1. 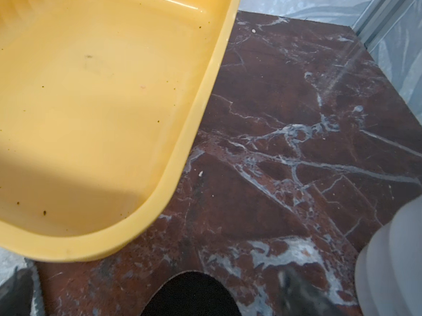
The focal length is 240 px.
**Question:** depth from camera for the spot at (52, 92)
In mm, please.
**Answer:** 197

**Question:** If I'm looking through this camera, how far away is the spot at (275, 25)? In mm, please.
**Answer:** 379

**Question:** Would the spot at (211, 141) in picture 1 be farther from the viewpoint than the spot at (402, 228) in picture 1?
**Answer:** Yes

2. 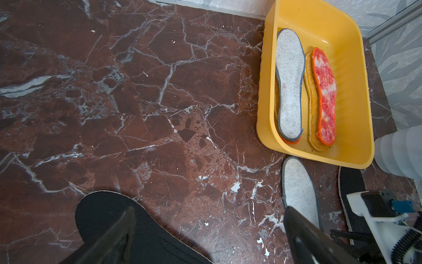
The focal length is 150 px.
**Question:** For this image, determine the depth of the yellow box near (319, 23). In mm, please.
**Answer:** 378

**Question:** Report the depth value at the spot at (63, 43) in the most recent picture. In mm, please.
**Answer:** 244

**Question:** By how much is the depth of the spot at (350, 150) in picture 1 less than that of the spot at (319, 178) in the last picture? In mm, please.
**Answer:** 63

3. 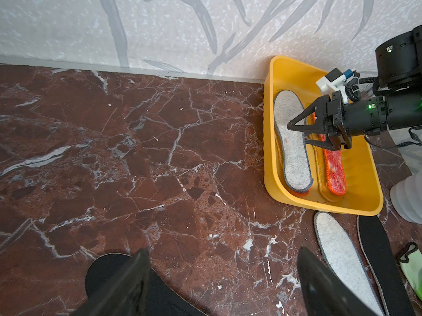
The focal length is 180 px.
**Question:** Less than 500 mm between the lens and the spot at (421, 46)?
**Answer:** Yes

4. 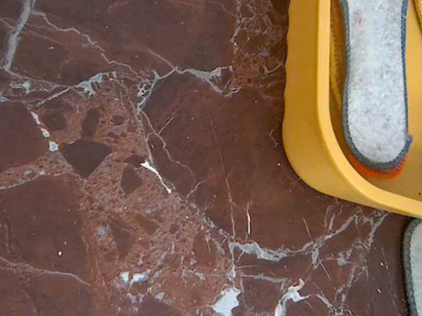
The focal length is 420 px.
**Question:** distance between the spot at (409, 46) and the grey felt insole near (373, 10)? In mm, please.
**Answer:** 66

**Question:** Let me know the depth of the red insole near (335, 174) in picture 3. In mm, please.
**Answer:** 389

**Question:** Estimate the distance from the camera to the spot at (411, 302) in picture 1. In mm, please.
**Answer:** 151

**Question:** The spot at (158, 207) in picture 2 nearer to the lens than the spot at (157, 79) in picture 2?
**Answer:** Yes

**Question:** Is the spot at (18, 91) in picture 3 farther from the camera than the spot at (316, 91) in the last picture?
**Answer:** Yes

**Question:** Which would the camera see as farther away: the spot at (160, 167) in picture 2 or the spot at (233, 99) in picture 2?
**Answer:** spot at (233, 99) in picture 2

